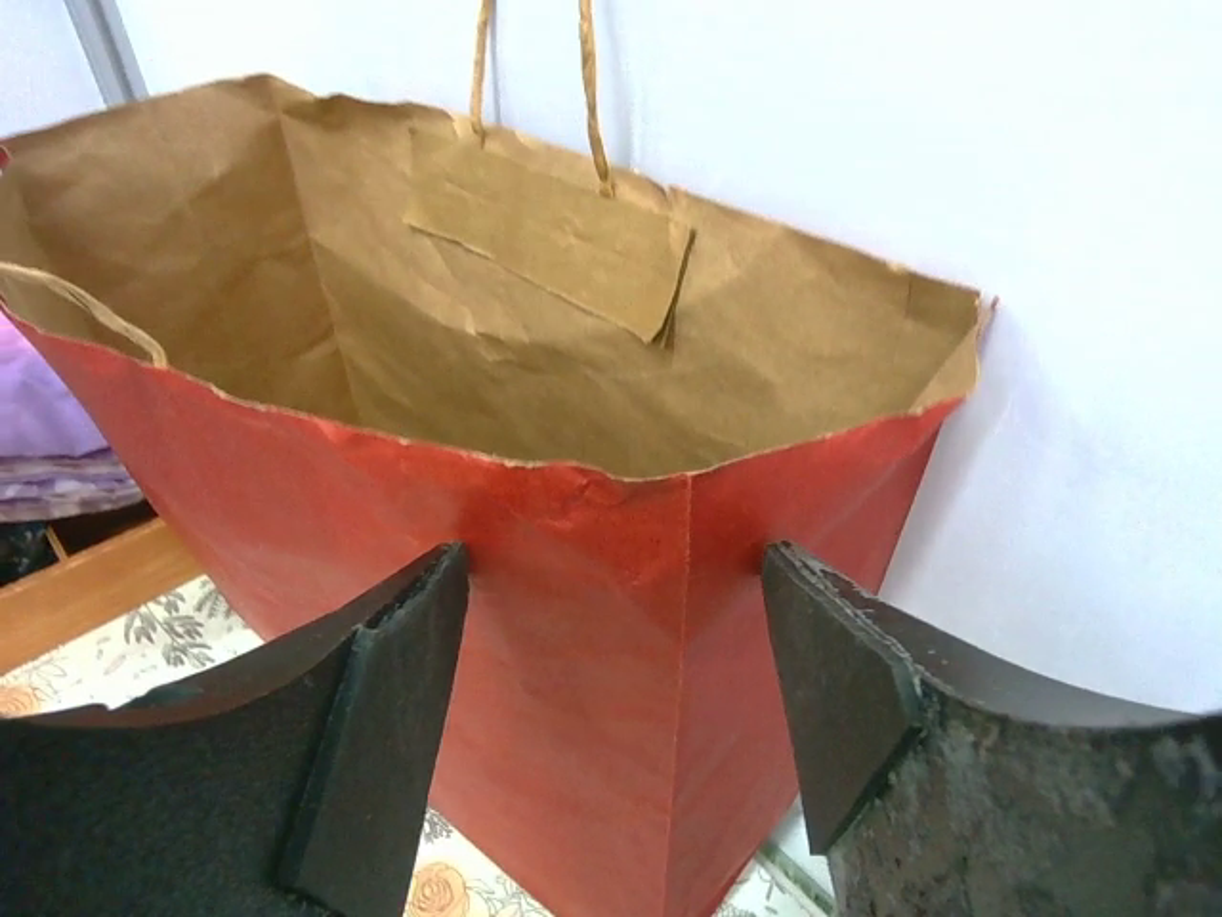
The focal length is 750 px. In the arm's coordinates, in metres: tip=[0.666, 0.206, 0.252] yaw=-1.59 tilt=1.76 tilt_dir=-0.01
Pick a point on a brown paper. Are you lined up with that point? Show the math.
Brown paper: at (226, 214)
Going straight down, the gripper lands at: (598, 813)
Offset right in the image ≈ -0.175 m
Offset up in the image ≈ 0.223 m
Image right, in the arm's axes = (cos(yaw), sin(yaw)) = (cos(-1.59), sin(-1.59)) = (-0.019, -1.000)
Image up, in the arm's axes = (-sin(yaw), cos(yaw)) = (1.000, -0.019)
Move = offset right × image right + offset up × image up = -0.175 × (-0.019, -1.000) + 0.223 × (1.000, -0.019) = (0.226, 0.171) m
Goal = tip + move = (0.666, 0.206) + (0.226, 0.171) = (0.892, 0.377) m
Length of the move = √(0.226² + 0.171²) = 0.283 m
Lined up (within 0.02 m)? 0.283 ≥ 0.02, so no
